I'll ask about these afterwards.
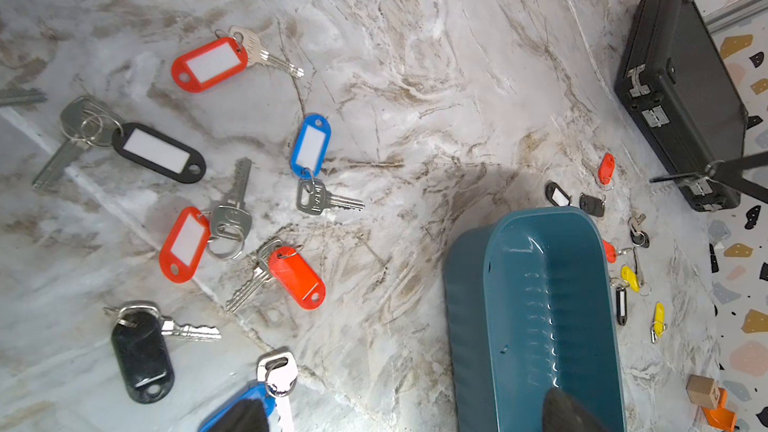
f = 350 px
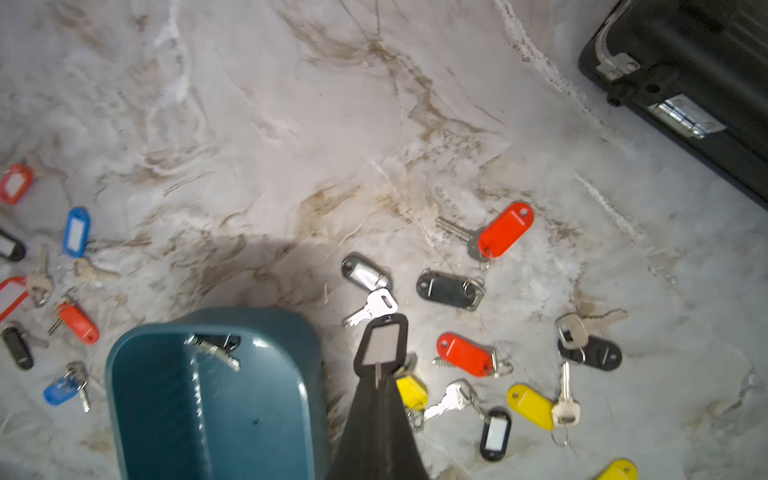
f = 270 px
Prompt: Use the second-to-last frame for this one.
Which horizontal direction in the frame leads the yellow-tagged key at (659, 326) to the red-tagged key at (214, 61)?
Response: left

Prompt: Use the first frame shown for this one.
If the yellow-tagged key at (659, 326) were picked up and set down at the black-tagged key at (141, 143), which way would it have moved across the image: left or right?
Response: left

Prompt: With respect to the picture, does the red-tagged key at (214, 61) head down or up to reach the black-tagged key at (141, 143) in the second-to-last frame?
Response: down

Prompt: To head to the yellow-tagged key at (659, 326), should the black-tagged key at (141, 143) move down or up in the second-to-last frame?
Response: down

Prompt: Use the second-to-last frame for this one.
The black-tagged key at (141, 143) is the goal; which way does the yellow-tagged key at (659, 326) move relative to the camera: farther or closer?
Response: closer

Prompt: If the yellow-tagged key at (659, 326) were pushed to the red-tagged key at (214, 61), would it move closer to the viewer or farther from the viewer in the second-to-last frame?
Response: closer

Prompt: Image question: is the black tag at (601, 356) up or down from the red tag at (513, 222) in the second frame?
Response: down

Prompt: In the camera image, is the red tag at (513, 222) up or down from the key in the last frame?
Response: up

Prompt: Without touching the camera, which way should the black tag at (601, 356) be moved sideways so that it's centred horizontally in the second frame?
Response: left

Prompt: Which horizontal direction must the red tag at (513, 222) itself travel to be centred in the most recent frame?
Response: left

